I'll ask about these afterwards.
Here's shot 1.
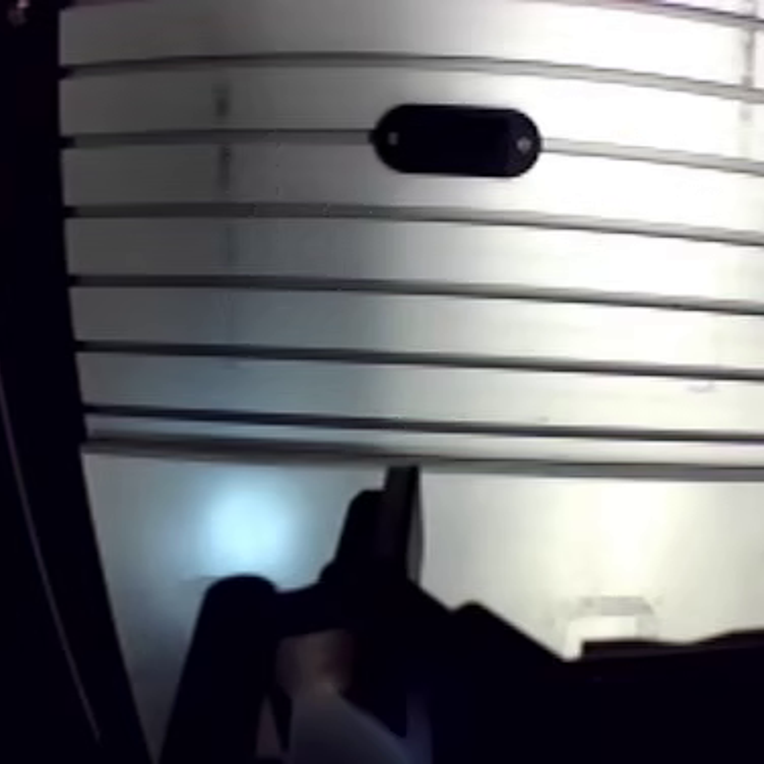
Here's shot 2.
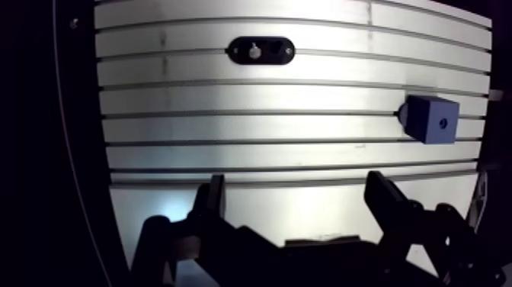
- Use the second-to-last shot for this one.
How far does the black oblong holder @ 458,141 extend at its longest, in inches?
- Around 4.3 inches, longest side.
